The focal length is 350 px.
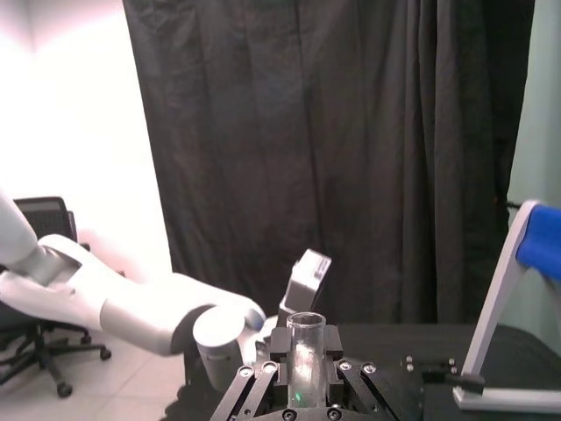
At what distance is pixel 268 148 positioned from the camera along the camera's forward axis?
123.2cm

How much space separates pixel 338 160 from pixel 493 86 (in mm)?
475

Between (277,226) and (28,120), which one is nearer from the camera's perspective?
(277,226)

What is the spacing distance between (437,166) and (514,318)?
682 millimetres

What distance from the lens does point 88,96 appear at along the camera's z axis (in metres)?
2.240

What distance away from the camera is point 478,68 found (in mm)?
765

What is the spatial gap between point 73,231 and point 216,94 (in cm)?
171.3

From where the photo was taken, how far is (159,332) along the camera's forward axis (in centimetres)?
41.2

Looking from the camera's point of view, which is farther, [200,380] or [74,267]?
[200,380]

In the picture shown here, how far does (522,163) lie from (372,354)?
842 millimetres

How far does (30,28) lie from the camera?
7.538 ft

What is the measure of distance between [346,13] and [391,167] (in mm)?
503

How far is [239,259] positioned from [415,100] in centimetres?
83.0

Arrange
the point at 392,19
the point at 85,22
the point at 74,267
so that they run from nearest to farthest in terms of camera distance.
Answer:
1. the point at 74,267
2. the point at 392,19
3. the point at 85,22

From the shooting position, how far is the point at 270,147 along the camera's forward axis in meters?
1.230

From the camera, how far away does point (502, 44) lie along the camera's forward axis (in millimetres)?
915

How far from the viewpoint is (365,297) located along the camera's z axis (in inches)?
46.97

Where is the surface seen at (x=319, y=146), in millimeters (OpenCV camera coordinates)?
(120, -234, 1171)

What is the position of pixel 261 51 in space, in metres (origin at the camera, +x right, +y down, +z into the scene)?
(-0.077, -0.566, 1.180)

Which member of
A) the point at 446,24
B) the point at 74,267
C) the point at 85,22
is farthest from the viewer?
the point at 85,22

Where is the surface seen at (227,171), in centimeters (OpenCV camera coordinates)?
(-21.3, -16.8, 130.5)

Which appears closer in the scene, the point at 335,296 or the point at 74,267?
the point at 74,267

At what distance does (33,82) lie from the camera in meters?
2.349
